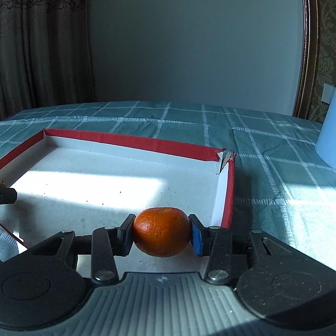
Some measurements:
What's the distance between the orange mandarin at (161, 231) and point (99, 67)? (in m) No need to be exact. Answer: ~1.27m
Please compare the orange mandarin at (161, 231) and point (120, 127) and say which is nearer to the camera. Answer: The orange mandarin at (161, 231), I think.
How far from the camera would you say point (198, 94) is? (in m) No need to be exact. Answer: Somewhere near 0.98m.
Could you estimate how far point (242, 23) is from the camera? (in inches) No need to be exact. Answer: I'd say 27in.
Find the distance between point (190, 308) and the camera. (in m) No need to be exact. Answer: It's about 0.04m away.
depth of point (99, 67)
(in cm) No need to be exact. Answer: Roughly 108cm.
